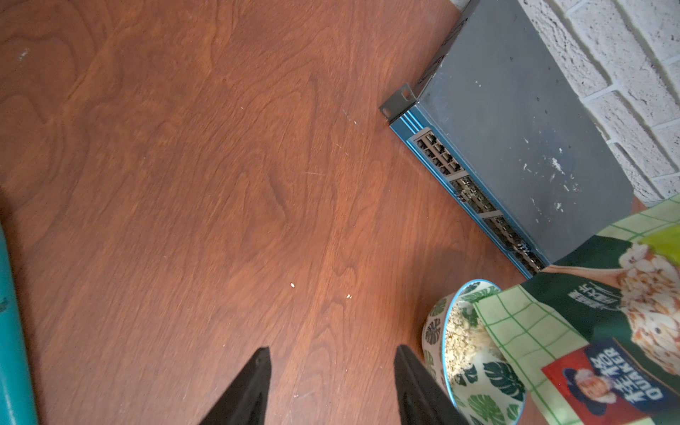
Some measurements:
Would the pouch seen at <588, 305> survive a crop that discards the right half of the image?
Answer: no
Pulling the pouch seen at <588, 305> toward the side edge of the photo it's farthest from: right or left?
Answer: left
